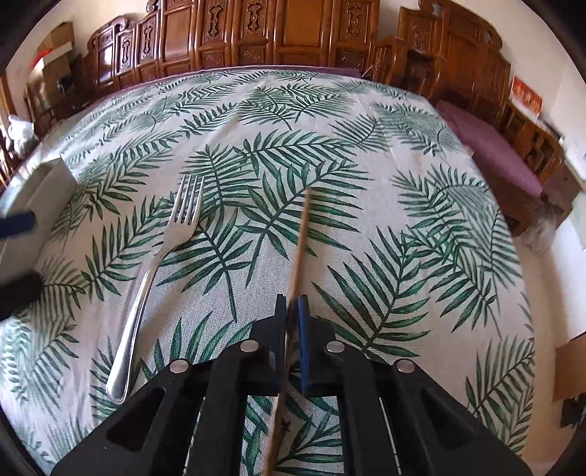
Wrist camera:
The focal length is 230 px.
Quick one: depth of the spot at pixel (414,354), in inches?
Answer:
4.4 in
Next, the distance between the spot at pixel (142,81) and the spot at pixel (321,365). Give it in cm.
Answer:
167.7 cm
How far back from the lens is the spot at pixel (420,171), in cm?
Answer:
20.7 cm
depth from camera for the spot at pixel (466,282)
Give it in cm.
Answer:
13.8 cm
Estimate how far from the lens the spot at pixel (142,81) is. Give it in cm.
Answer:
90.0 cm
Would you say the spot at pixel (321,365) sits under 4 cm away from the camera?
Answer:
no
